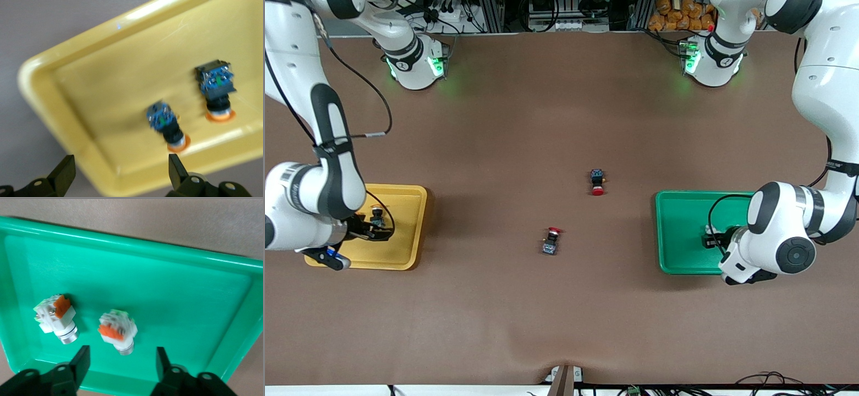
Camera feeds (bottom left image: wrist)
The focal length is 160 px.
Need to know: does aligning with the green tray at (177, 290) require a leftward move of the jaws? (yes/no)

No.

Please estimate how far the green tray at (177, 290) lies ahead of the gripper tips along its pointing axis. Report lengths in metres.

0.039 metres.

